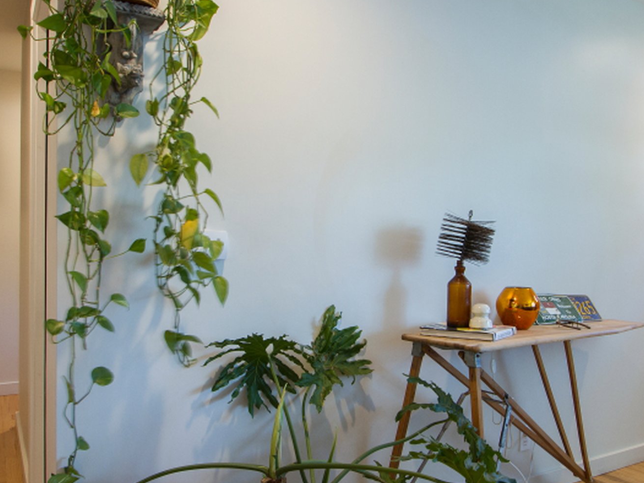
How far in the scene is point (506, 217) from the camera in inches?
98.3

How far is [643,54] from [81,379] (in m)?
2.90

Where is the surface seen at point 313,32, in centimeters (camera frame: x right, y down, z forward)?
(-3, -69, 203)

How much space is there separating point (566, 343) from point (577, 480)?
70cm

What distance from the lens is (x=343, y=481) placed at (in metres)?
2.04

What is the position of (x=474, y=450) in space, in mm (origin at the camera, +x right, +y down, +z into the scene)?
(389, 534, 1515)

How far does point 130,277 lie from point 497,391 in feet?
4.14

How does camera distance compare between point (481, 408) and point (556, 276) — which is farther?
point (556, 276)

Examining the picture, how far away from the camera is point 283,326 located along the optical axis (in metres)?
1.94

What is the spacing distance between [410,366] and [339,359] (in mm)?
485

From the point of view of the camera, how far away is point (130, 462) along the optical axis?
1.70 metres

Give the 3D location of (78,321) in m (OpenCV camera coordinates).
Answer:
(-0.65, 0.22, 1.63)

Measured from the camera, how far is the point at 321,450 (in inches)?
78.7

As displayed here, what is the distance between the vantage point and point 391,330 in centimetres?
219

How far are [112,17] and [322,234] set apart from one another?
90 cm

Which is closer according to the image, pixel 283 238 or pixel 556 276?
pixel 283 238

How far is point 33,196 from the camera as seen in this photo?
7.00 feet

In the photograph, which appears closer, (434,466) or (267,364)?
(267,364)

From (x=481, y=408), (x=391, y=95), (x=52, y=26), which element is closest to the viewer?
(x=52, y=26)

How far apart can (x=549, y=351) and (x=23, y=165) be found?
2.57 m

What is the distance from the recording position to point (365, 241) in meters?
2.12

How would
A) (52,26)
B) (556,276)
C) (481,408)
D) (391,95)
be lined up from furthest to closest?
(556,276) > (391,95) > (481,408) > (52,26)

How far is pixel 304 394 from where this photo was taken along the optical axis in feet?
6.21
